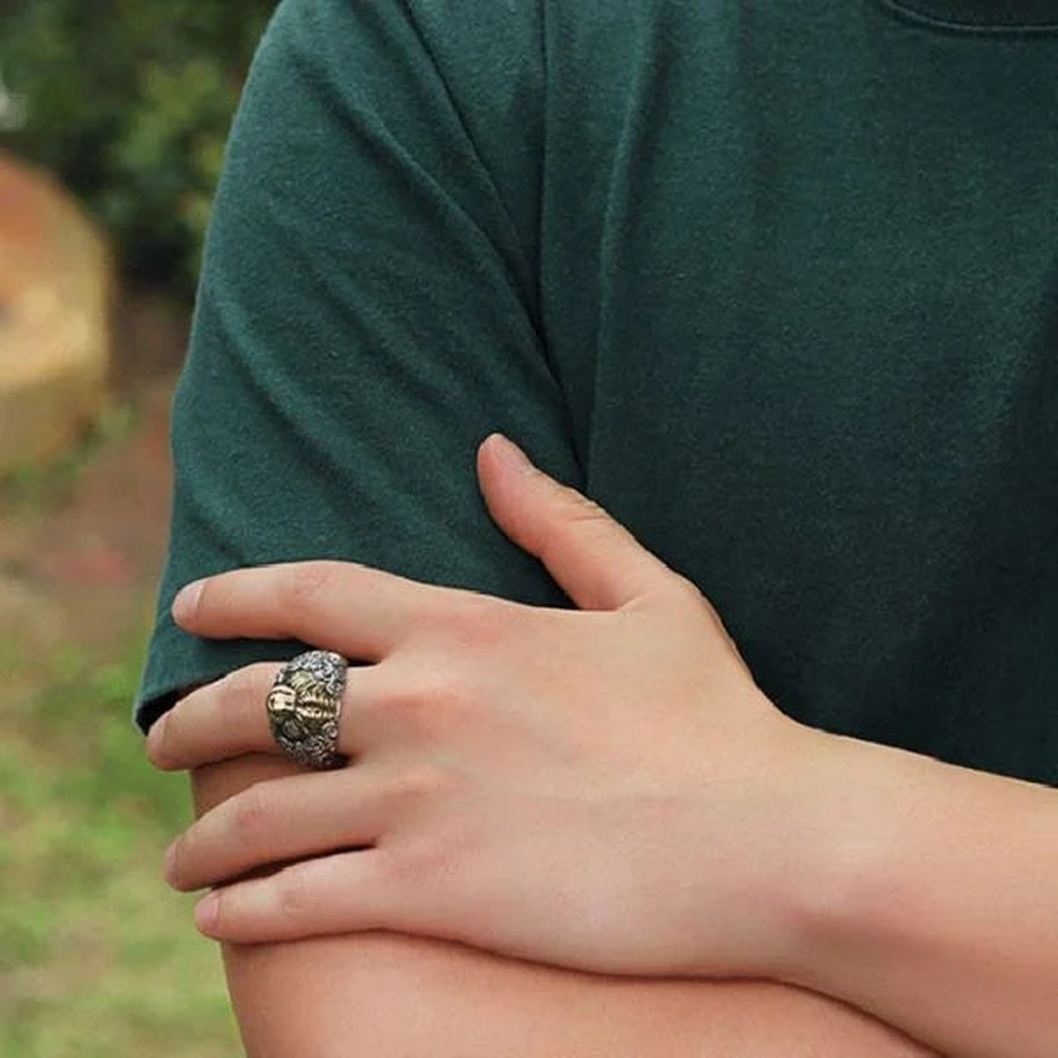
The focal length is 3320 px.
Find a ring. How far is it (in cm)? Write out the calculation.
Pixel: (309, 707)
Opposite edges: (309, 766), (311, 651)
Size in pixels = √((311 - 309)² + (766 - 651)²) = 115 px
Actual size ≈ 2.3 cm
Depth = focal length · actual size / size in pixels = 3320 · 2.3 / 115 = 66.4 cm
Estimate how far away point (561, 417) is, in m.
0.708
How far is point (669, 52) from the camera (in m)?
0.702
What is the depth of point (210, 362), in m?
0.691
